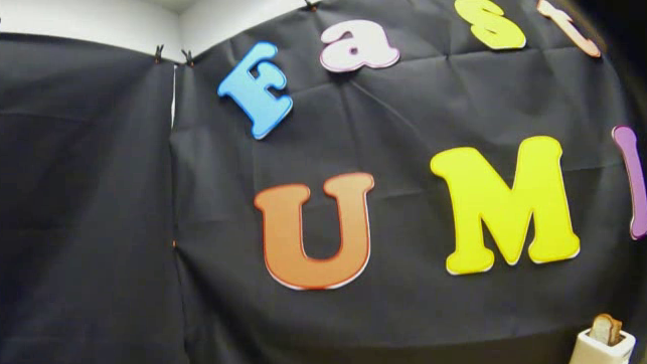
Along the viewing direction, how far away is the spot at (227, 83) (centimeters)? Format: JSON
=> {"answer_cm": 100.0}
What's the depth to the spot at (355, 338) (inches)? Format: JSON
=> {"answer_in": 25.0}
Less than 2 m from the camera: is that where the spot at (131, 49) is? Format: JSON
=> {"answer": true}
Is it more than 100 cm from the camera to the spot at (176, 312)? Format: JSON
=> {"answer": false}
